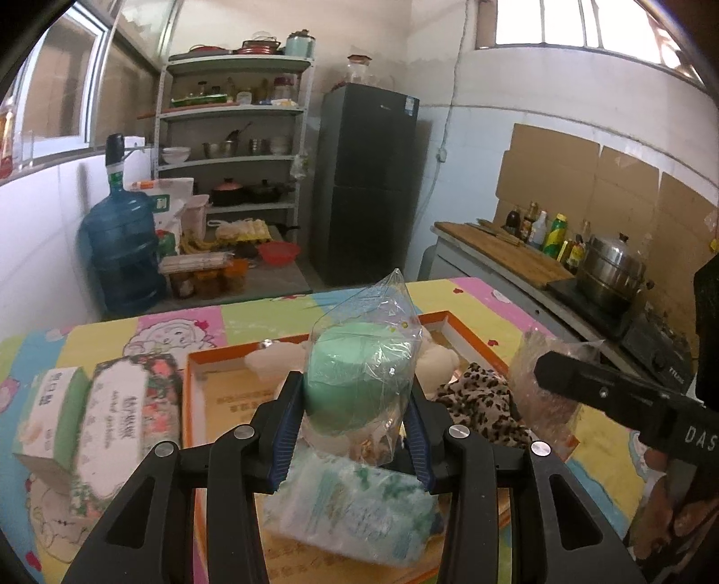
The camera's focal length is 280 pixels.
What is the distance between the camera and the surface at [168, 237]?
95.3cm from the camera.
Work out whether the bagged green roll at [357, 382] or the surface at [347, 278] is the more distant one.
Farther: the surface at [347, 278]
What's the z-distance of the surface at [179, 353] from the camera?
Roughly 25.7cm from the viewpoint.
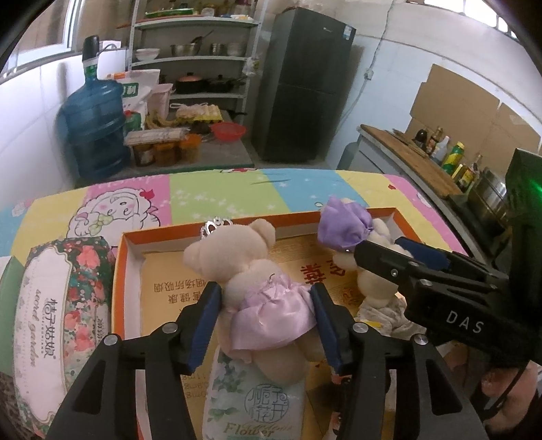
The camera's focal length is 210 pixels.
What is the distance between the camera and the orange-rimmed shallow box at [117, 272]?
11.4cm from the camera.
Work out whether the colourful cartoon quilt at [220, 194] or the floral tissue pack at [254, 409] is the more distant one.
Farther: the colourful cartoon quilt
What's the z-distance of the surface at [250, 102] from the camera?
Roughly 180.3cm from the viewpoint.
